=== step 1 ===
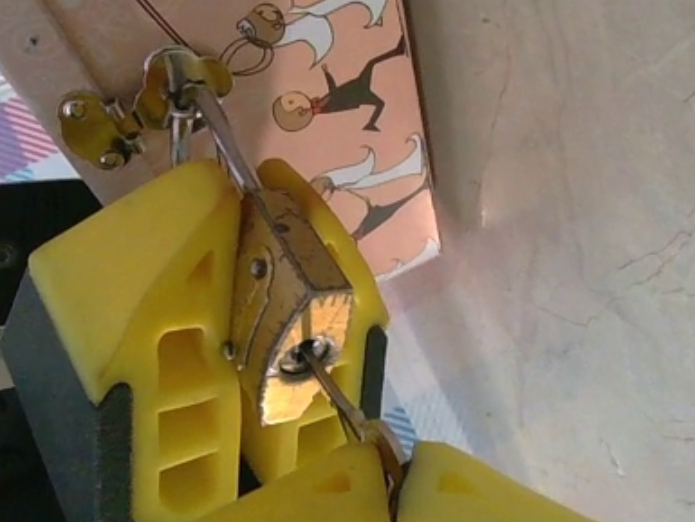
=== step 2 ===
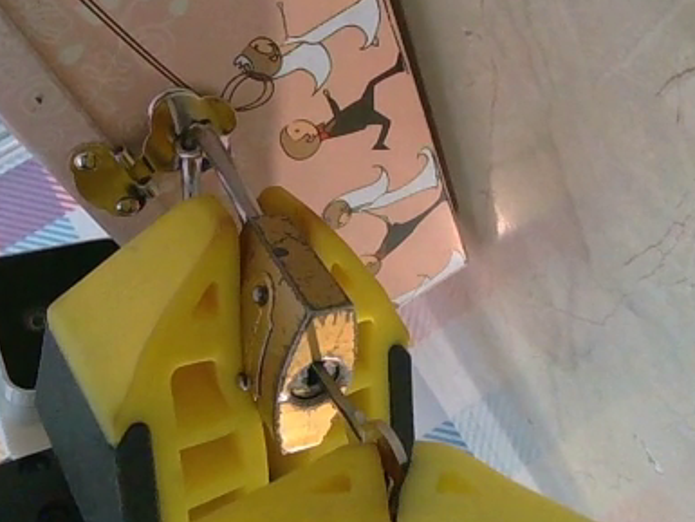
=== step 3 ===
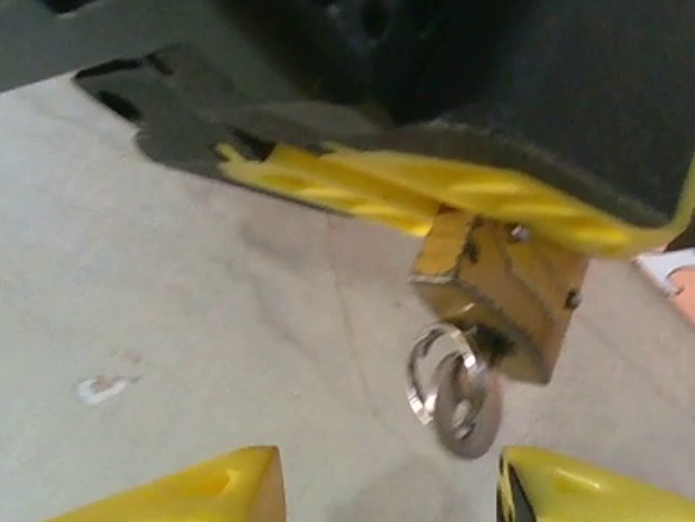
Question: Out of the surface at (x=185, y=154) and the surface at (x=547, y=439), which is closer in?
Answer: The surface at (x=185, y=154)

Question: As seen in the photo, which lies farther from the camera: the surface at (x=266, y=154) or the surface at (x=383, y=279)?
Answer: The surface at (x=383, y=279)

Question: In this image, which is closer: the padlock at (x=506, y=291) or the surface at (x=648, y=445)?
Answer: The padlock at (x=506, y=291)

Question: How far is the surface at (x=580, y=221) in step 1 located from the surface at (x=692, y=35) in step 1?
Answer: 6.5 centimeters

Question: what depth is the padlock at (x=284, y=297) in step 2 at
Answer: 10.6 centimeters

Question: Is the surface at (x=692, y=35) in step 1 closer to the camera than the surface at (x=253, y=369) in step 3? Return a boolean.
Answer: True

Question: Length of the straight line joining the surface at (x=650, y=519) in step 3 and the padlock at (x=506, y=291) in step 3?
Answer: 3.2 centimeters

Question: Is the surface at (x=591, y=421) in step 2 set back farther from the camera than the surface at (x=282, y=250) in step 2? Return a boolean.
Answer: True

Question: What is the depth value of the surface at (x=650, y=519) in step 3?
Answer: 7.1 centimeters

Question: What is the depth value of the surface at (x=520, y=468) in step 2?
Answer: 47.0 centimeters

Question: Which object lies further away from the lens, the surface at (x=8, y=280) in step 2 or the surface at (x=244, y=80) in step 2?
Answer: The surface at (x=8, y=280) in step 2

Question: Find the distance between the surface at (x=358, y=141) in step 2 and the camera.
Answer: 19.4 centimeters

